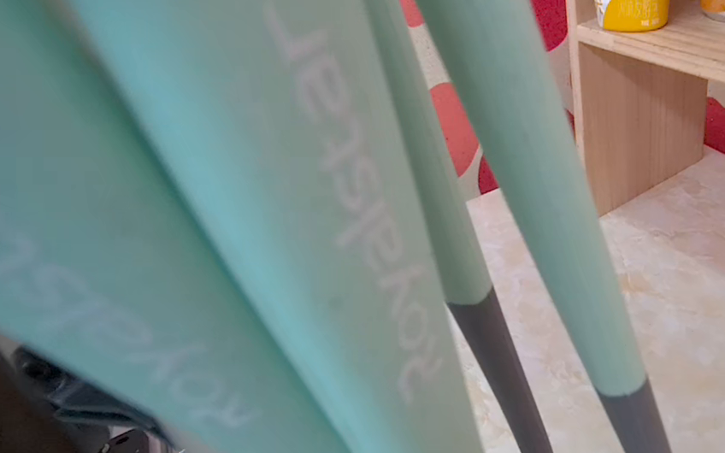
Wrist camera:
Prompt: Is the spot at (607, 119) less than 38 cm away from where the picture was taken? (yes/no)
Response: no

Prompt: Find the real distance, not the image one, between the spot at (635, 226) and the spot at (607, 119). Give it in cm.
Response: 12.2 cm

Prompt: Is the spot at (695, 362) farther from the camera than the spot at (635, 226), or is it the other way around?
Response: the spot at (635, 226)

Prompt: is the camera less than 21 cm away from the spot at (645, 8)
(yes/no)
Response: no

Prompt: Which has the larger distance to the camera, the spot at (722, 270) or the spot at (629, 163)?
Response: the spot at (629, 163)

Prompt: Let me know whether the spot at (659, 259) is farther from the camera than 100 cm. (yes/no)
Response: no

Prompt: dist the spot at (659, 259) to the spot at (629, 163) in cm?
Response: 12.2 cm

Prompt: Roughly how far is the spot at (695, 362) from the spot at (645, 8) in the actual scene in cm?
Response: 29.1 cm

